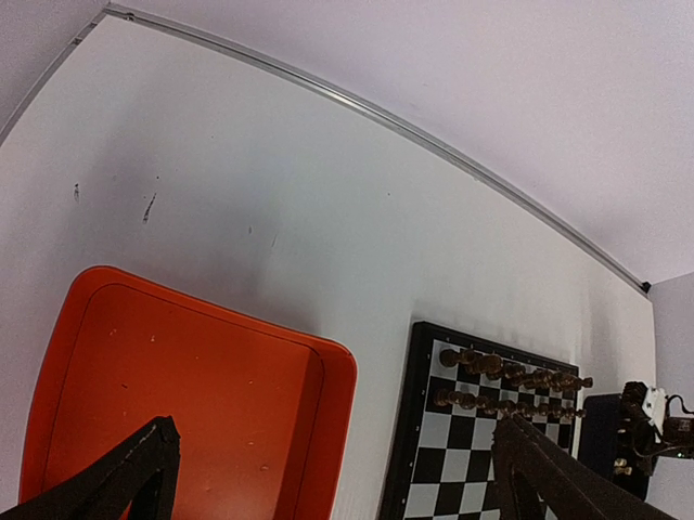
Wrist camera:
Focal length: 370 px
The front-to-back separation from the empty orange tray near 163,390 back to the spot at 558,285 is 23.2 cm.
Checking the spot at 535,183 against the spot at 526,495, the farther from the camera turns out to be the spot at 535,183.
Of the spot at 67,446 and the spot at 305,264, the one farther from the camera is the spot at 305,264.
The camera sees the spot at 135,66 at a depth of 28.2 cm.
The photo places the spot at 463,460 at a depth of 28.9 cm.
